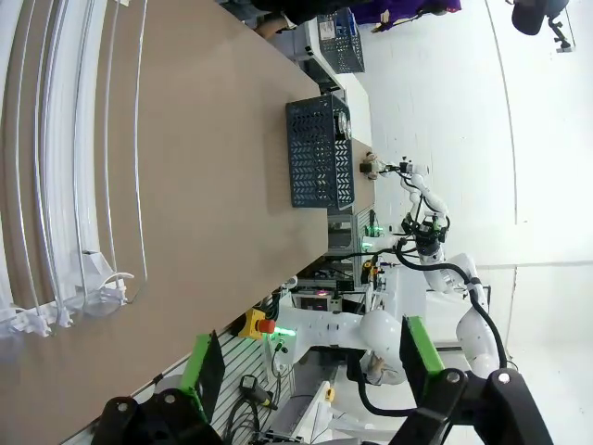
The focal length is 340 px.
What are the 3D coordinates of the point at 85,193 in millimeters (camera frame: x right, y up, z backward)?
(-219, 36, -300)

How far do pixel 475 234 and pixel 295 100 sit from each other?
3.691 metres

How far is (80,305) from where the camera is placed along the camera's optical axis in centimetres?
28.1

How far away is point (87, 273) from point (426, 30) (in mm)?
4733

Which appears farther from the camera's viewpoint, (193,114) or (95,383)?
(193,114)

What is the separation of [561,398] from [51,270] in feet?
13.414

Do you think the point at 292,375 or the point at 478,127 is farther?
the point at 478,127

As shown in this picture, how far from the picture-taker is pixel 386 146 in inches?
162.86

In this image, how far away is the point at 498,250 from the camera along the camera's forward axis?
3.692 m

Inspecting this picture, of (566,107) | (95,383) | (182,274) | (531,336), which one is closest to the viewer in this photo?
(95,383)

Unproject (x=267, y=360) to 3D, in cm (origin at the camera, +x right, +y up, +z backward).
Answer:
(-9.4, -42.1, -101.2)

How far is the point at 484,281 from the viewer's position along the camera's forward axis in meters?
3.801

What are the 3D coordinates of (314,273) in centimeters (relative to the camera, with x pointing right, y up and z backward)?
(15.6, -40.2, -296.2)

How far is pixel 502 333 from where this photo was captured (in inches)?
146.97

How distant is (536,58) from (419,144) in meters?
2.092

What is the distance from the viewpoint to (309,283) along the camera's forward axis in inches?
112.47

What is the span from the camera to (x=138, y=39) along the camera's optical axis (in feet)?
1.172

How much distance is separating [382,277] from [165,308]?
8.711ft

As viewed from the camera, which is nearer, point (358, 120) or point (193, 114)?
point (193, 114)

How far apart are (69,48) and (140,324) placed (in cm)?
33.4

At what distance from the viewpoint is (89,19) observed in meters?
0.273

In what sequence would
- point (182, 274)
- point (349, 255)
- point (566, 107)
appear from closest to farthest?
point (182, 274), point (349, 255), point (566, 107)

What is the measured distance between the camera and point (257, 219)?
27.14 inches
